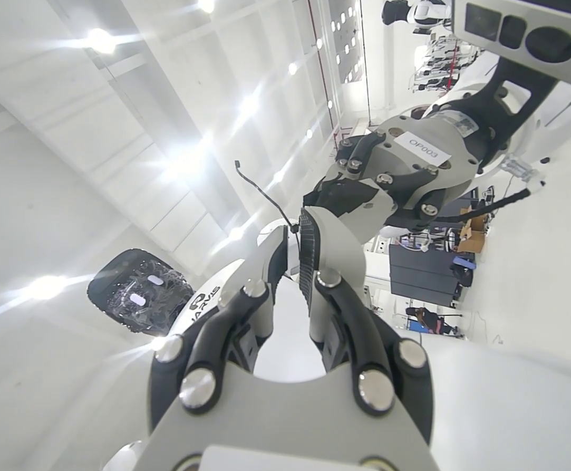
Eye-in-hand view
Find the depth of pixel (67, 83). (in meters) Format: JSON -> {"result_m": 3.22}
As seen in the photo, which lies farther from the camera: pixel (569, 365) or pixel (347, 9)? Format: JSON -> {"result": "pixel (347, 9)"}
Is pixel (343, 29) nearer the camera than pixel (102, 432) is? Format: JSON -> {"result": false}
What's the z-distance of pixel (318, 440) from the camera (meters)? Format: JSON -> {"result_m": 0.05}
Work out how far pixel (29, 325) is from the camera's viewpoint. (in meters) Format: JSON -> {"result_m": 3.59}
How far do you reckon pixel (569, 365) is from pixel (102, 432) (meters)? Format: JSON -> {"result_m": 6.36}
